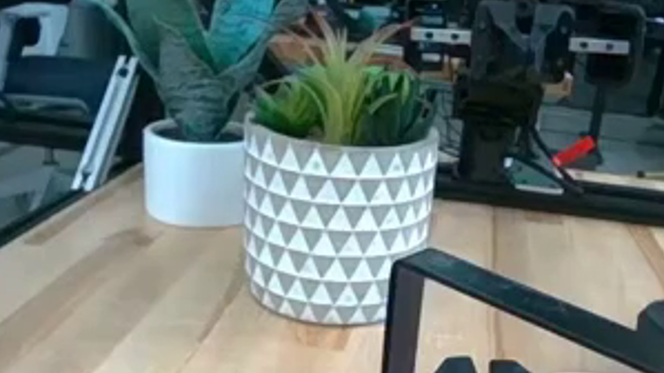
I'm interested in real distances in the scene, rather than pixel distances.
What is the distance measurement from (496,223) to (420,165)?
26.0cm

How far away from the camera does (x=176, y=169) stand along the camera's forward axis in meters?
0.634

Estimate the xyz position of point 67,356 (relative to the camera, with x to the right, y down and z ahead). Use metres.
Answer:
(-0.154, 0.100, 0.439)

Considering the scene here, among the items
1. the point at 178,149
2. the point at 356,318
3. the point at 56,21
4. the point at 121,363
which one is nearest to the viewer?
the point at 121,363

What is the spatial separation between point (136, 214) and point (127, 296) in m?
0.159

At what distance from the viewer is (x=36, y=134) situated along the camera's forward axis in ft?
2.765

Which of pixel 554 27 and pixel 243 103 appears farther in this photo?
pixel 243 103

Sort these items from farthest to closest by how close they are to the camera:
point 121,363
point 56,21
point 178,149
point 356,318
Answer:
point 56,21 > point 178,149 > point 356,318 > point 121,363

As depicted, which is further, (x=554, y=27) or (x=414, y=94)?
(x=554, y=27)

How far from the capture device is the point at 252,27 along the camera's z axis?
0.657 meters

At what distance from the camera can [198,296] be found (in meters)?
0.521

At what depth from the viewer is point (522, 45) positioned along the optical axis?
54.3 cm

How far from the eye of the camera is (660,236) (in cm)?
70.8

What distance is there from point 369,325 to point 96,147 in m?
0.373

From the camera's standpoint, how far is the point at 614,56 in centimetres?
56.4

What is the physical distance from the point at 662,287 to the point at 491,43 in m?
0.253

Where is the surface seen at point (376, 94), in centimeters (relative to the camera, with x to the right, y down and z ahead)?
(3.0, -5.8, 47.1)

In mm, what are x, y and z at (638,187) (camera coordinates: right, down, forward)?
(353, 0, 804)

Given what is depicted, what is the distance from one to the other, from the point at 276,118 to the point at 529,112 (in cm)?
33.6

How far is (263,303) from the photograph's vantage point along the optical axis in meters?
0.510

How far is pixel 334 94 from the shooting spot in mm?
465

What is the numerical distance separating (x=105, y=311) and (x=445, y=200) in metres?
0.383

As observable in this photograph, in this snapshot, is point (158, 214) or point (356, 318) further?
point (158, 214)
